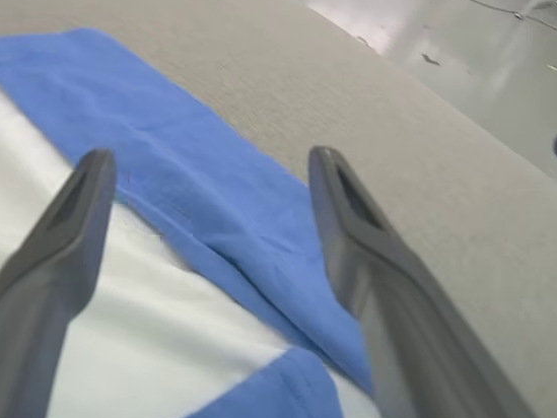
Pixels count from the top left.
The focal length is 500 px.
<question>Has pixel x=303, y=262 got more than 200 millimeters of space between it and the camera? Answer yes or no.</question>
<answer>Yes</answer>
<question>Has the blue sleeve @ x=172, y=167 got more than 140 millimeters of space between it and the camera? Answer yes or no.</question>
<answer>Yes</answer>
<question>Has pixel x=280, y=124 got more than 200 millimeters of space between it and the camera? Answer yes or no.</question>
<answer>Yes</answer>
